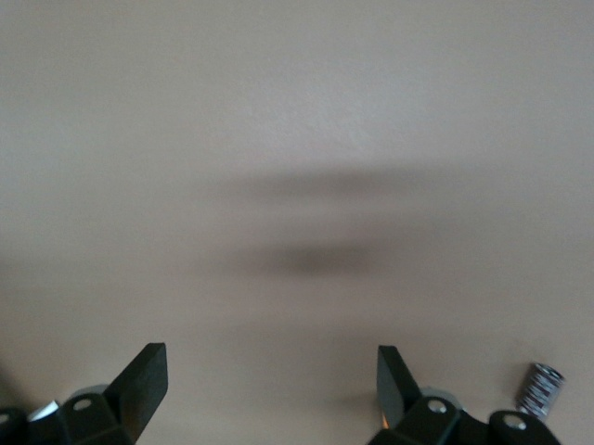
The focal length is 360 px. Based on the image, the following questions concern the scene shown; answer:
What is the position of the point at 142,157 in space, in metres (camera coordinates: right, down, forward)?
(-0.183, -0.078, 0.418)

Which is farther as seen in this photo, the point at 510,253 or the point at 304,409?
the point at 304,409

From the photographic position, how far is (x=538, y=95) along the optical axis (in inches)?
14.25

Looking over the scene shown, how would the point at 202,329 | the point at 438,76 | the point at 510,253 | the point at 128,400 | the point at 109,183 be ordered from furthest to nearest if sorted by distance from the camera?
the point at 202,329 > the point at 109,183 > the point at 510,253 > the point at 438,76 > the point at 128,400

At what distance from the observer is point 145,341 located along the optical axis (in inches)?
18.66

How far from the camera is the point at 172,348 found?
47.1cm

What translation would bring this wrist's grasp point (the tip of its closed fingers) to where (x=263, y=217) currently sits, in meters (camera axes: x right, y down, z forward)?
(-0.031, -0.067, 0.256)

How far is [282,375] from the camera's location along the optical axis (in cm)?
46.4

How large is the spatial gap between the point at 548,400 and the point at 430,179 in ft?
0.947

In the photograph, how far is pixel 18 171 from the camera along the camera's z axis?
43.8 cm

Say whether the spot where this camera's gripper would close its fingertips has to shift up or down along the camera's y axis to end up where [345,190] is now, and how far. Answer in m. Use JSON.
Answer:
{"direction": "up", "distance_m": 0.097}

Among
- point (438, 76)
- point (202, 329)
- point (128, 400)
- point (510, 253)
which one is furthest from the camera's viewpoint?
point (202, 329)

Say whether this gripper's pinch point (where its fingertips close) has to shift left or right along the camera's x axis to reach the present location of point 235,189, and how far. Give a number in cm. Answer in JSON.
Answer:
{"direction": "left", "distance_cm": 6.3}

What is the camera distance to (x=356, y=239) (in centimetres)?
41.4

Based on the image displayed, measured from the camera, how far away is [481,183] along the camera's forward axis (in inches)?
15.22

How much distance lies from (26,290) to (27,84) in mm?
263

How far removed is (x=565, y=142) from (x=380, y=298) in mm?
256

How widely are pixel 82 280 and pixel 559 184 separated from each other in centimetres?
57.7

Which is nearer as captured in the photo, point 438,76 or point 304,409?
point 438,76

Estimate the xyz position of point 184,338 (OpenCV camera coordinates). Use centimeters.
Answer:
(-15.0, 15.0, 46.7)

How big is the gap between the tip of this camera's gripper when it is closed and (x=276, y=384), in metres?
0.340

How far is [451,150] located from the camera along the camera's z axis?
38.2 centimetres

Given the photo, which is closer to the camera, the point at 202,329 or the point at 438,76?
the point at 438,76

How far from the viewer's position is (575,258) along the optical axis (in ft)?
1.294

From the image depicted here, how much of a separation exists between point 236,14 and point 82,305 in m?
0.408

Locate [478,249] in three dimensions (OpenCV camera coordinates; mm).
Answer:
(202, 29, 403)
